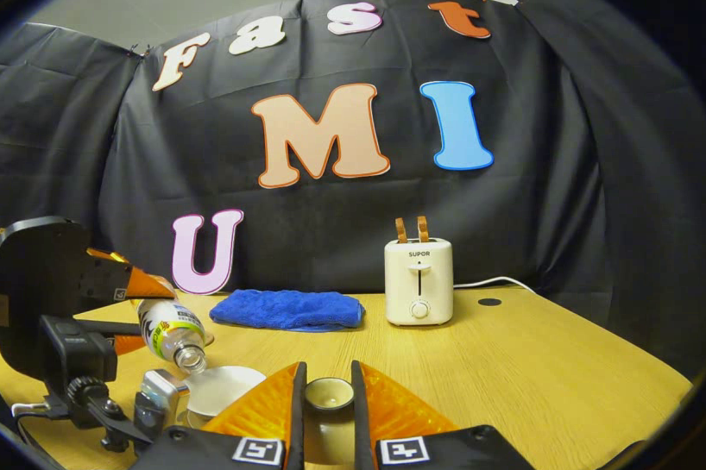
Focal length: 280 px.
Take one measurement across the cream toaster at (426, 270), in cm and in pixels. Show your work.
Actual span ≈ 12.7 cm
Opposite edges: (384, 272), (453, 270)
Span in the image = √((453 - 384)² + (272 - 270)²) = 69 px
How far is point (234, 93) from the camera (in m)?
0.859
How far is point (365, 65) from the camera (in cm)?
71.1
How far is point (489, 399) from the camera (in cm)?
21.4
